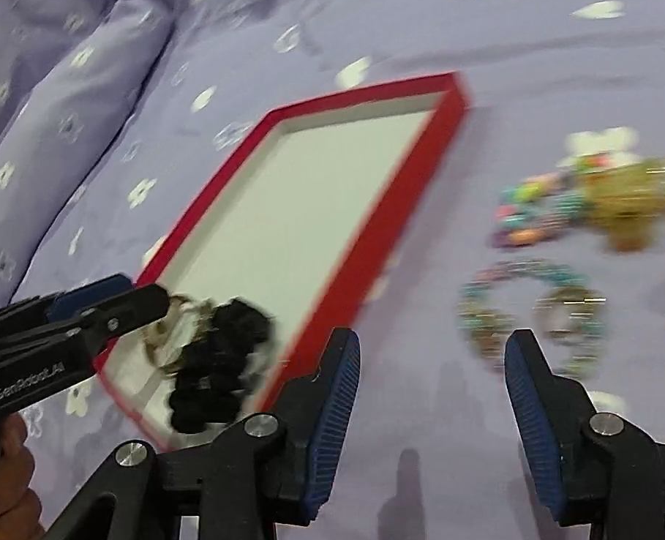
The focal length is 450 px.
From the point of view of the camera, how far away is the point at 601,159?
0.198 meters

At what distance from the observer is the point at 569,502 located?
0.200 feet

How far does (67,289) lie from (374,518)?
1.527 feet

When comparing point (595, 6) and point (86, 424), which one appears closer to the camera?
point (595, 6)

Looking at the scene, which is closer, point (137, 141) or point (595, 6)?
point (595, 6)

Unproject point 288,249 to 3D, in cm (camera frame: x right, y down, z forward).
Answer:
(-3.0, -1.4, 30.2)

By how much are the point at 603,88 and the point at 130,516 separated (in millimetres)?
294

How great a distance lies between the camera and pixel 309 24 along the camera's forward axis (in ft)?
1.558

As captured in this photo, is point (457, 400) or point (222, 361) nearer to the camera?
point (457, 400)

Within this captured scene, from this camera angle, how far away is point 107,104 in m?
0.669

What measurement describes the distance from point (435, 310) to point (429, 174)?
9.2 centimetres

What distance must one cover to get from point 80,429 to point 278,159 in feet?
0.963

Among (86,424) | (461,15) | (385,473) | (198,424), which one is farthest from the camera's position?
(461,15)

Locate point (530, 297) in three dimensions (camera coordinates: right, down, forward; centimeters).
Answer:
(8.6, 1.3, 18.3)

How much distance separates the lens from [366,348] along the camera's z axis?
0.704 ft

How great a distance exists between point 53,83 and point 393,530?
0.817 metres

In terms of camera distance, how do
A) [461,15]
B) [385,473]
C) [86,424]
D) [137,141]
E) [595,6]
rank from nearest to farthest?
[385,473]
[595,6]
[86,424]
[461,15]
[137,141]

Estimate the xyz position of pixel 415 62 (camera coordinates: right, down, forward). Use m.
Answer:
(0.067, -0.179, 0.356)

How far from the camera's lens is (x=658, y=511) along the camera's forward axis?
0.049 meters

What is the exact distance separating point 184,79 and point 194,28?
11.1cm

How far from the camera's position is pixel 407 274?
0.230 meters

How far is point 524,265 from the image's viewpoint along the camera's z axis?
0.636 ft

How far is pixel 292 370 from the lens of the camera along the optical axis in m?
0.196
